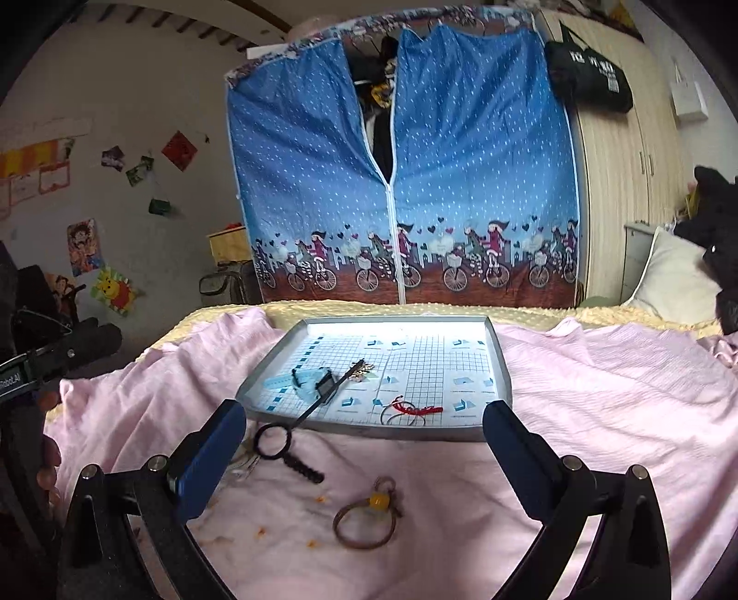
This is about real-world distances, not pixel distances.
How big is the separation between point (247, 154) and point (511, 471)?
4.913ft

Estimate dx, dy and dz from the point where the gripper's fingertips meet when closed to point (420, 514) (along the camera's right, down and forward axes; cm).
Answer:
(4.8, 13.0, 7.1)

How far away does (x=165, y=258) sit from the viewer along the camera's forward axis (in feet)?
6.16

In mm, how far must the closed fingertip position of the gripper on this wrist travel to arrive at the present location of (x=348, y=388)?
270

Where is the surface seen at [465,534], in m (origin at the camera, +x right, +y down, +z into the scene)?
(0.080, 0.169, 0.168)

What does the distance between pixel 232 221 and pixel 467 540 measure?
3.00m

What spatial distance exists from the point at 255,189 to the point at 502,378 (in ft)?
4.32

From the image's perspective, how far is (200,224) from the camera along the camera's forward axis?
2.20 meters

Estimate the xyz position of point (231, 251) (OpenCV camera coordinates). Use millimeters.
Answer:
(-821, -435, 1583)

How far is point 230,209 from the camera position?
8.156 feet

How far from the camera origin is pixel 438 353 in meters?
0.43

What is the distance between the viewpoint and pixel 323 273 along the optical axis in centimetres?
124.6

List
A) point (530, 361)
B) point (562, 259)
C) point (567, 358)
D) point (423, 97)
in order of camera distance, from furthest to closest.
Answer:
1. point (562, 259)
2. point (423, 97)
3. point (530, 361)
4. point (567, 358)

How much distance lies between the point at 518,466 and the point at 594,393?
30.9cm

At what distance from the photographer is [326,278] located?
4.104 feet

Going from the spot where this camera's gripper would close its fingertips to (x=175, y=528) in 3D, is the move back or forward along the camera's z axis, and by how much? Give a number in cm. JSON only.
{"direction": "back", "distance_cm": 8.9}

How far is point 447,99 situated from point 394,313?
88.4 cm

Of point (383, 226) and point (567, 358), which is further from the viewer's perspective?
point (383, 226)

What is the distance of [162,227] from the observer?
181.2 centimetres

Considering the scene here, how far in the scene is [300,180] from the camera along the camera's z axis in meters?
1.10

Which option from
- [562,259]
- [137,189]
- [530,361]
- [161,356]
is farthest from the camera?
[137,189]

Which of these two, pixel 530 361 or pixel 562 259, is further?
pixel 562 259

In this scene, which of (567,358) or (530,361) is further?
(530,361)

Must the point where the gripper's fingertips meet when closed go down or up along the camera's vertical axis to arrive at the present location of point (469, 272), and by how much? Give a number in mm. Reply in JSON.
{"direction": "up", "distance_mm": 228}

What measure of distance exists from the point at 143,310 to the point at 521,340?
2350mm

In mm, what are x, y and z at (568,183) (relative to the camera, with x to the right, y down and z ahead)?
(787, -536, 788)

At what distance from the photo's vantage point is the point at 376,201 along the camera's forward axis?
103.8cm
